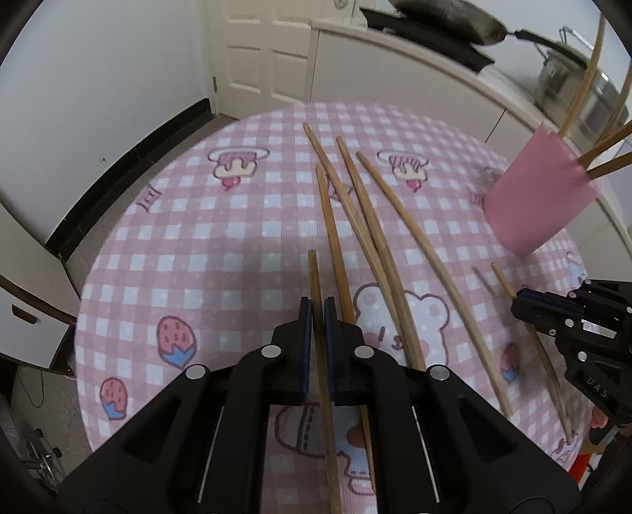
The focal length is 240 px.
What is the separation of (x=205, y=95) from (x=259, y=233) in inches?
64.07

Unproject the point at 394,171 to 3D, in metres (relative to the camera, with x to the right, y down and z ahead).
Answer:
(0.068, -0.065, 0.204)

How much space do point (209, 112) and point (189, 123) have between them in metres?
0.17

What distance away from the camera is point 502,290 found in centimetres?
15.6

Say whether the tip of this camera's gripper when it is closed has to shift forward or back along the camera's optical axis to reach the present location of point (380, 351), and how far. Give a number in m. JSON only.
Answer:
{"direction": "back", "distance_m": 0.052}

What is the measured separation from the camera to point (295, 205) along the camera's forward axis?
172 mm

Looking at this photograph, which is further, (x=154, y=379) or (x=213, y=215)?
(x=213, y=215)

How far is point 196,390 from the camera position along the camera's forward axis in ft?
0.19

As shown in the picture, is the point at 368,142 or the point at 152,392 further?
the point at 368,142

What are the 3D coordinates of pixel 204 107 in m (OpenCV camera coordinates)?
(-0.751, -0.906, 1.315)

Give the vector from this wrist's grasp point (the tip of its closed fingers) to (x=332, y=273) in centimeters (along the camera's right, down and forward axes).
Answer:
(0.9, -1.7, 1.8)

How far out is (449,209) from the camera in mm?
190

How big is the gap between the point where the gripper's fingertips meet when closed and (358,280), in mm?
33

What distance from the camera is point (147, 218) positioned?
0.503 ft

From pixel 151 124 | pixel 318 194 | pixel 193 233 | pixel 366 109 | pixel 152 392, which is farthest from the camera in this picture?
pixel 151 124

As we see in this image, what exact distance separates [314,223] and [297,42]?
106.9cm

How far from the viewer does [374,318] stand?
138 millimetres

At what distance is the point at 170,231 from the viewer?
151 millimetres

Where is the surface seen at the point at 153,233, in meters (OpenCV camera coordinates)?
(-0.119, -0.007, 0.147)

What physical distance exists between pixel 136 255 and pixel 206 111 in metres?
1.63

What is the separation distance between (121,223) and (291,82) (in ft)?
3.73

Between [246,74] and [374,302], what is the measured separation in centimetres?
137.9

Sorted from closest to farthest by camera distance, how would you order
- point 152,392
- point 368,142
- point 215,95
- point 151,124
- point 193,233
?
1. point 152,392
2. point 193,233
3. point 368,142
4. point 151,124
5. point 215,95

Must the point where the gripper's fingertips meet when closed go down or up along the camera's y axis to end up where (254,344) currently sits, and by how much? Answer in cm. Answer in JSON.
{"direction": "down", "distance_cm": 2.0}

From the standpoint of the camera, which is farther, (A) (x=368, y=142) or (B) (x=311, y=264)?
(A) (x=368, y=142)

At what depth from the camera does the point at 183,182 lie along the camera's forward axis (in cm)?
17.3

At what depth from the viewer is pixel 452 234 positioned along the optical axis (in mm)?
176
